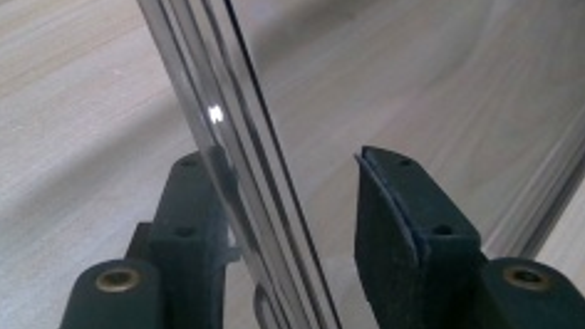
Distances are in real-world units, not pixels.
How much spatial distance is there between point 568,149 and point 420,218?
18.9 centimetres

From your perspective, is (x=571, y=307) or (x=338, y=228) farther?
(x=338, y=228)

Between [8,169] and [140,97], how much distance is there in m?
0.047

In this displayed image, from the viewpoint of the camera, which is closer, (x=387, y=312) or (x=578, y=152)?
(x=387, y=312)

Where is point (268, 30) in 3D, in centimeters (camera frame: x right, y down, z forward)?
(-0.9, -5.1, 20.7)

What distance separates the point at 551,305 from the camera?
6.7 centimetres

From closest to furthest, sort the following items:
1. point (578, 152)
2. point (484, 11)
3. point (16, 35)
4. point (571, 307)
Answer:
point (571, 307) → point (16, 35) → point (578, 152) → point (484, 11)

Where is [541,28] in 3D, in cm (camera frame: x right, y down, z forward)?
(12.2, -6.8, 27.7)

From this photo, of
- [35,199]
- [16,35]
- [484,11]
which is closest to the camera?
[35,199]

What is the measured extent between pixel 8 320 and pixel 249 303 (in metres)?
0.063

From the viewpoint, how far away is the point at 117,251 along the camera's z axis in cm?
14.6

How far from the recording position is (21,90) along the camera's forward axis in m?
0.157

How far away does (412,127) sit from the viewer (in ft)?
0.694

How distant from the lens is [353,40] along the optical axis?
22.2 cm

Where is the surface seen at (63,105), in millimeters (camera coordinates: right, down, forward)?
(-71, -18, 160)

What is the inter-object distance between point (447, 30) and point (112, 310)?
222mm

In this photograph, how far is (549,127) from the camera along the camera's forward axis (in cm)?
24.3

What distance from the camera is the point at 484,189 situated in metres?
0.210

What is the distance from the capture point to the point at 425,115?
217mm

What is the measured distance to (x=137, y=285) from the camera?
0.066 metres

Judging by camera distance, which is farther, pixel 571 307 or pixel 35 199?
pixel 35 199

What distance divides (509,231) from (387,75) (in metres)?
0.074

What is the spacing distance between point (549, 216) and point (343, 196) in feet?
0.288
